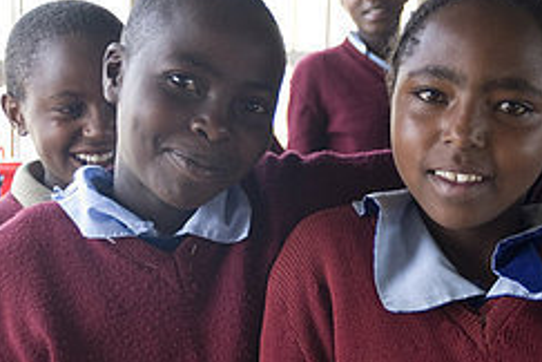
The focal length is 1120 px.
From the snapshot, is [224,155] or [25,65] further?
[25,65]

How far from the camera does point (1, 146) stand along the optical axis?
2.82 m

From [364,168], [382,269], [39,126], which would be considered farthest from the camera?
[39,126]

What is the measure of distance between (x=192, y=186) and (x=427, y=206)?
22 cm

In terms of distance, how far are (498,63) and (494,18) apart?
42 millimetres

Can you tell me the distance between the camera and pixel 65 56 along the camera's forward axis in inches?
60.3

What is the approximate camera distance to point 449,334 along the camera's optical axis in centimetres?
94

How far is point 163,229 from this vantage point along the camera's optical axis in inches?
44.2

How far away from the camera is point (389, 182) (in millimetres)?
1187

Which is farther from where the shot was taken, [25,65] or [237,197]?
[25,65]

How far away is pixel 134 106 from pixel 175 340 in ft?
0.76

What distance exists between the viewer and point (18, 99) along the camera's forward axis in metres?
1.61

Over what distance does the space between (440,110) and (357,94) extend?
2147 millimetres

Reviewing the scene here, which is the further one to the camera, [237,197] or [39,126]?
[39,126]

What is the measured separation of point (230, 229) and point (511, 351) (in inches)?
11.8

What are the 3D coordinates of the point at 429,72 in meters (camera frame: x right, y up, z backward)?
(0.14, 0.10, -1.02)

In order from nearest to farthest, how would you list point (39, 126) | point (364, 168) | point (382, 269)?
point (382, 269) < point (364, 168) < point (39, 126)

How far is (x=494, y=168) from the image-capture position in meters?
0.99

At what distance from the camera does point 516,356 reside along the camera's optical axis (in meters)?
0.92

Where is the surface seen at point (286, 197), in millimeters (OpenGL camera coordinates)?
(16, -17, -1151)

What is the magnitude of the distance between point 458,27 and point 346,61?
86.6 inches

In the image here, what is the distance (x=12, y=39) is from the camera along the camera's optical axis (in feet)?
5.35

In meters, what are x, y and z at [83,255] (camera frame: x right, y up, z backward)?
(-0.18, -0.07, -1.07)
